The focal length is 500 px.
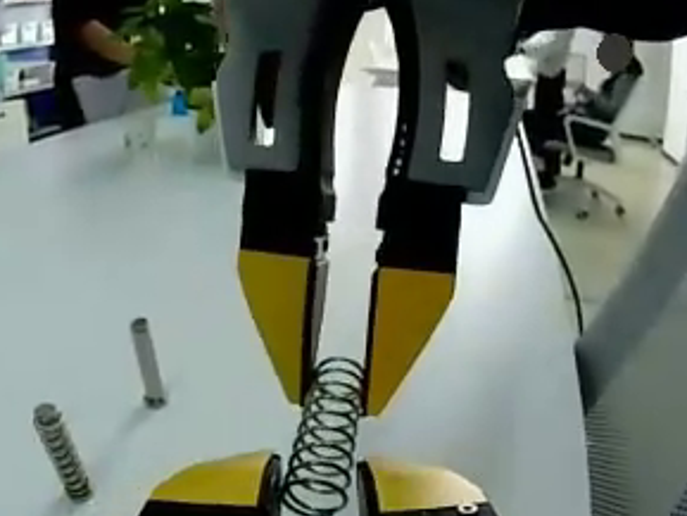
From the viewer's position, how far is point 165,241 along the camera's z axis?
513 millimetres

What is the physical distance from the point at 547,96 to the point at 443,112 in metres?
3.45

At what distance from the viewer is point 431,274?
0.411ft

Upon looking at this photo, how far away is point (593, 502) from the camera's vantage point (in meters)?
0.22

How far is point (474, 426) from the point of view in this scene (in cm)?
26.9

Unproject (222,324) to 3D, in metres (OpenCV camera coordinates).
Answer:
(-0.090, 0.050, 0.365)

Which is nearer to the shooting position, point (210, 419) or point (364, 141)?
point (210, 419)

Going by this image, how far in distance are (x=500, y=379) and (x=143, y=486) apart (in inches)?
8.77

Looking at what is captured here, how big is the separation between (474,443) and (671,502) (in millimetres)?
116

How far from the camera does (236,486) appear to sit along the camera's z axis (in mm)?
92

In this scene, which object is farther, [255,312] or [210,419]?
[210,419]

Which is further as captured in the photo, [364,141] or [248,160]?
[364,141]

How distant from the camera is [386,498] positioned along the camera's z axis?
0.09 m

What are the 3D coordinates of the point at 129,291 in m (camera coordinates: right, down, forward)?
(-0.185, 0.030, 0.407)

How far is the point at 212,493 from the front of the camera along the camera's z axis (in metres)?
0.09

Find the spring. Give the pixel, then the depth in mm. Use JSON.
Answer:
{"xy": [326, 424], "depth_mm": 132}

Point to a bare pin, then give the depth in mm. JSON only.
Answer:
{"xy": [146, 360], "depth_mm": 270}

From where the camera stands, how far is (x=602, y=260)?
228.0 centimetres

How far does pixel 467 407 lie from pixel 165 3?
777 mm
